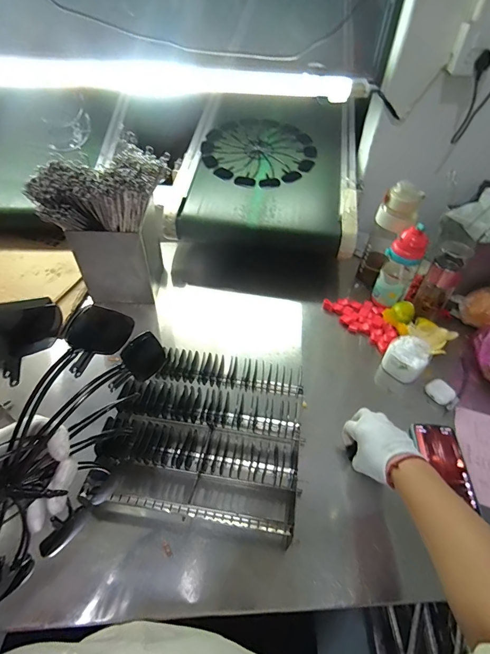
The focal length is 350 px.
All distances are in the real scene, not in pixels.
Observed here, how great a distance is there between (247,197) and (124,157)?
0.365 m

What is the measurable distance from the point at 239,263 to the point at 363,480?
2.213 feet

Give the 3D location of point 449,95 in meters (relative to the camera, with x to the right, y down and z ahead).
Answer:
(0.474, -0.538, 0.817)

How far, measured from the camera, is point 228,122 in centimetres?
109.2

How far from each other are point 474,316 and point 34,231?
1.119 m

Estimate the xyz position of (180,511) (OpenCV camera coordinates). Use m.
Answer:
(-0.089, 0.256, 0.489)

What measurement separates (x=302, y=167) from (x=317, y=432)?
1.016 meters

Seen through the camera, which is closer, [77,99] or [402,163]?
[402,163]

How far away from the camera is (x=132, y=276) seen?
78.1cm

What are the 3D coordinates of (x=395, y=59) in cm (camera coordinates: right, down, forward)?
(34.2, -60.9, 80.1)

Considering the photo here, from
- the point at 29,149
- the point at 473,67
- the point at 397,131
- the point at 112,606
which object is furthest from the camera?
the point at 29,149

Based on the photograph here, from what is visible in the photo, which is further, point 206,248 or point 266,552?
point 206,248

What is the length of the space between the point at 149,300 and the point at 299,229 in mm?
410

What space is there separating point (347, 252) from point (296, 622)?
2.426 ft

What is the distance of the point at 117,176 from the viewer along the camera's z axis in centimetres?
60.3

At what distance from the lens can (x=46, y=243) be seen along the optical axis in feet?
3.135

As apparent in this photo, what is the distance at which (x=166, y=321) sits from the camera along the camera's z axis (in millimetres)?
1023

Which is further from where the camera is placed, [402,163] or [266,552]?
[402,163]

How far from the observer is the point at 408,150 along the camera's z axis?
908 mm

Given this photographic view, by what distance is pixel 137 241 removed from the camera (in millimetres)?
727

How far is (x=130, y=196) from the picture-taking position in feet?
2.033

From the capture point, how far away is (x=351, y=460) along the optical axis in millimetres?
592

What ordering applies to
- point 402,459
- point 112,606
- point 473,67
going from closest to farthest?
point 402,459
point 112,606
point 473,67
